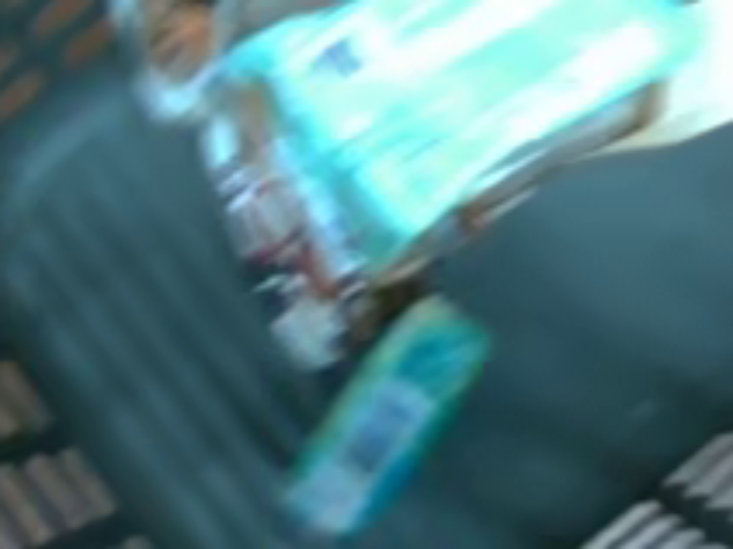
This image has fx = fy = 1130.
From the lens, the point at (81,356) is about 40 centimetres away.
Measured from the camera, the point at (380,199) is 34 centimetres away.
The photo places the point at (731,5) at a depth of 37 centimetres.
